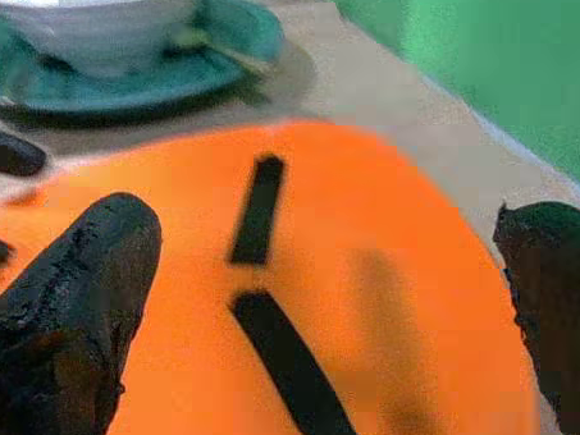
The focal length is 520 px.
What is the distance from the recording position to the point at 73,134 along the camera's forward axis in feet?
0.996

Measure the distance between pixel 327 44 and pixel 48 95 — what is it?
21.8 cm

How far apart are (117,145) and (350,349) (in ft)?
0.603

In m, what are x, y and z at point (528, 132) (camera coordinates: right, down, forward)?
(0.133, -0.047, 0.283)

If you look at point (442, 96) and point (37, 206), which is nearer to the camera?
point (37, 206)

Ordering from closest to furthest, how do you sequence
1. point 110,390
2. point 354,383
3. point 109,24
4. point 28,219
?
point 110,390, point 354,383, point 28,219, point 109,24

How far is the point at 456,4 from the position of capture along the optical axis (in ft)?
1.049

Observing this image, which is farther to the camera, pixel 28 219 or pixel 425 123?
pixel 425 123

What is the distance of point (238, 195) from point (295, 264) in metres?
0.053

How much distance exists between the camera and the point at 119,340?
81 mm

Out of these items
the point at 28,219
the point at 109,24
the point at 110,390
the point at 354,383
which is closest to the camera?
the point at 110,390

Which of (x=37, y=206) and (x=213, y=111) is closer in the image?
(x=37, y=206)

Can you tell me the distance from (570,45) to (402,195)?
0.362ft

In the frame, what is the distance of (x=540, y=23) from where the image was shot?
257 mm

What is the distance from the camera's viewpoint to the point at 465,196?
0.255m

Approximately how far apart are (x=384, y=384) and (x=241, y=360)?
4.9 centimetres

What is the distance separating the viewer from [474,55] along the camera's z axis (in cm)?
31.4

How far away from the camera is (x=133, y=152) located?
269mm

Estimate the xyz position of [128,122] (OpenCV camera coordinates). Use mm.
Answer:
(-99, -59, 314)

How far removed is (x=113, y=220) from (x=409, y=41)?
34.7 centimetres

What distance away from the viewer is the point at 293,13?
0.486 m

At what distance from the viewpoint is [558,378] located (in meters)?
0.082

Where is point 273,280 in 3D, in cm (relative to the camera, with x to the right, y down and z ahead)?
(-0.7, 2.5, 21.0)
